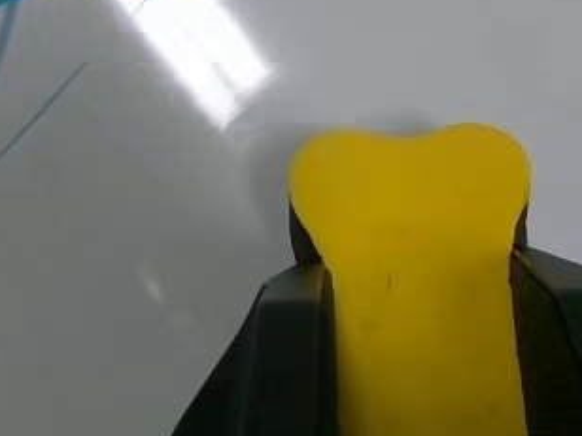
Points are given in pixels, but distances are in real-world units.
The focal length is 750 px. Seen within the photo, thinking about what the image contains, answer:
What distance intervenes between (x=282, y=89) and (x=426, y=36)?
2.7cm

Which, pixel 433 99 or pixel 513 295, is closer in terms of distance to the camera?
pixel 513 295

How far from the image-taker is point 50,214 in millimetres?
127

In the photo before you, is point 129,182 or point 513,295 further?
point 129,182

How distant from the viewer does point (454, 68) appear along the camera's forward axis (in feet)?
0.42

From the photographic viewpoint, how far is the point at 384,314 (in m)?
0.09

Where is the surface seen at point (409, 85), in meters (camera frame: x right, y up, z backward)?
(0.021, 0.023, -0.129)

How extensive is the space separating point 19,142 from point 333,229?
61 mm

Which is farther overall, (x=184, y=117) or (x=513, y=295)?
(x=184, y=117)

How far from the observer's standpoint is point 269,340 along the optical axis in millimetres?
77

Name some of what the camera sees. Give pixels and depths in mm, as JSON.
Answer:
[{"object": "yellow eraser", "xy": [414, 327], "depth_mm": 91}]

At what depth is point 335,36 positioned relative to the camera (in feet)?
0.43

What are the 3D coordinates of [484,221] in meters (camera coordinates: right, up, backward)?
(0.026, 0.000, -0.097)

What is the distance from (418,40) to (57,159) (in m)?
0.07

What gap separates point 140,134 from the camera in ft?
0.42

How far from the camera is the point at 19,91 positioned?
129 millimetres

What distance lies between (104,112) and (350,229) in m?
0.05

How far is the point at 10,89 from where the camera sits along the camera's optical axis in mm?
129
